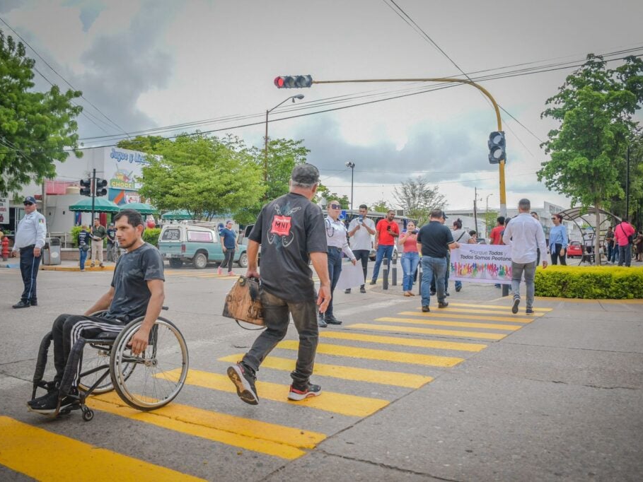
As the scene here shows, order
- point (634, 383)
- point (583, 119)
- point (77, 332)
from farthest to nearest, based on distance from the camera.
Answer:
point (583, 119), point (634, 383), point (77, 332)

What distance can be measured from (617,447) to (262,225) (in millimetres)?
2995

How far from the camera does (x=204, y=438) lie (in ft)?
12.0

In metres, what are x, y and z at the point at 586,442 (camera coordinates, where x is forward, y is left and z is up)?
(3.56, -1.74, -1.33)

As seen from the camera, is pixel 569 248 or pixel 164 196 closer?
pixel 164 196

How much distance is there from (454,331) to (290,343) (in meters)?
2.53

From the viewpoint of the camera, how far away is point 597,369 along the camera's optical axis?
18.4 feet

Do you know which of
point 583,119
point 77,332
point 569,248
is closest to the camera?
point 77,332

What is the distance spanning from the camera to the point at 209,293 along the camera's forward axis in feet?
43.7

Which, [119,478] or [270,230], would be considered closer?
[119,478]

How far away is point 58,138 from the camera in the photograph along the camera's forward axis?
3523 centimetres

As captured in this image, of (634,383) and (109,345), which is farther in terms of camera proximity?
(634,383)

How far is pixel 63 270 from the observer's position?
69.9 ft

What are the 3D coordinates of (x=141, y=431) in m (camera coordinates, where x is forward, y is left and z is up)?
(3.80, 1.26, -1.33)

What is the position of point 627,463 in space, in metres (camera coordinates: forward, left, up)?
(3.22, -1.81, -1.32)

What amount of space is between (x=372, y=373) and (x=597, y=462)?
255cm

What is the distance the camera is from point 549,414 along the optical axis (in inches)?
163

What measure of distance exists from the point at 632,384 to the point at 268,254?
3.56 metres

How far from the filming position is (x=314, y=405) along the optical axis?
4445 mm

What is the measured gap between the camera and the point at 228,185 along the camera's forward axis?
32.8 m

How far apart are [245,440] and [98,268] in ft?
64.3

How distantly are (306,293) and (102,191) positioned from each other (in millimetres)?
20339

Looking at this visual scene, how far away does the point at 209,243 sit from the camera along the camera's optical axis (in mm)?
23800
